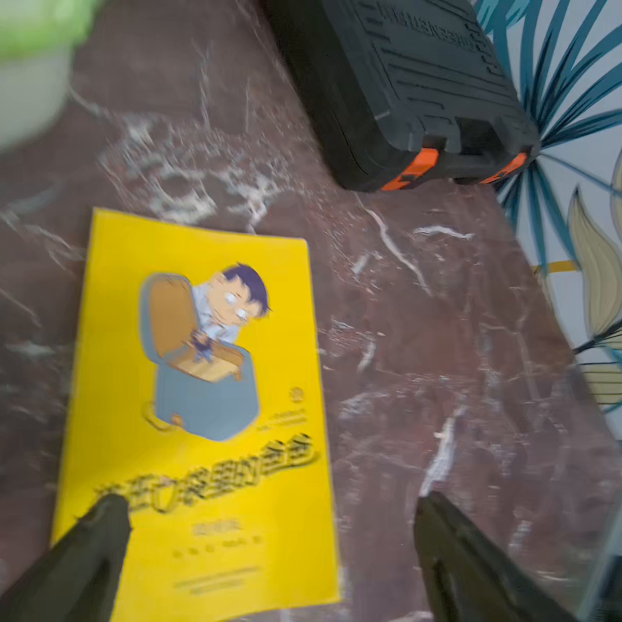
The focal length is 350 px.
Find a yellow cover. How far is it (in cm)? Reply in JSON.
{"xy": [197, 433], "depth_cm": 20.4}
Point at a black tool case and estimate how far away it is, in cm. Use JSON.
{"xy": [408, 94], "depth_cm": 33.0}
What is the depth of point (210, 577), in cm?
18.6
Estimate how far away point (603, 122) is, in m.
0.49
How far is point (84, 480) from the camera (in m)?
0.17
